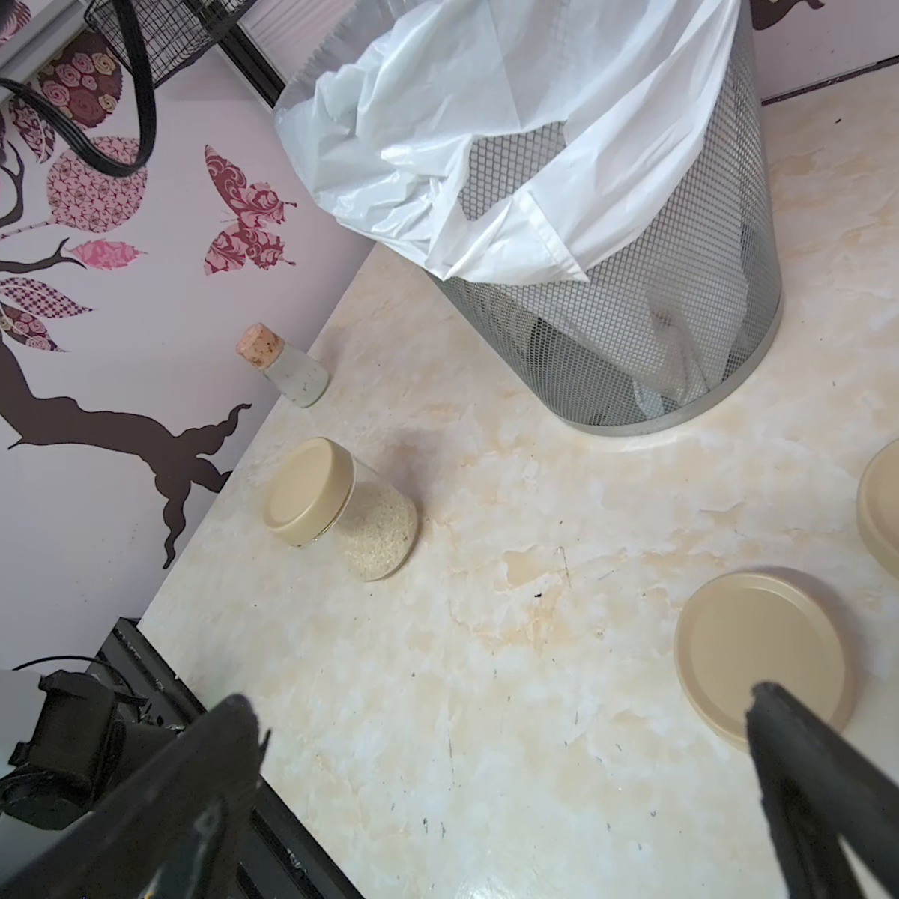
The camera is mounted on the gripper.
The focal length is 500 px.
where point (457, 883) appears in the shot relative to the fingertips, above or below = below
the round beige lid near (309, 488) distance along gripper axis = 26.9 centimetres
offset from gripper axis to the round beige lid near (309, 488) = left 15.4 centimetres; down 12.4 centimetres
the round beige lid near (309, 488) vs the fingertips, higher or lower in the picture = higher
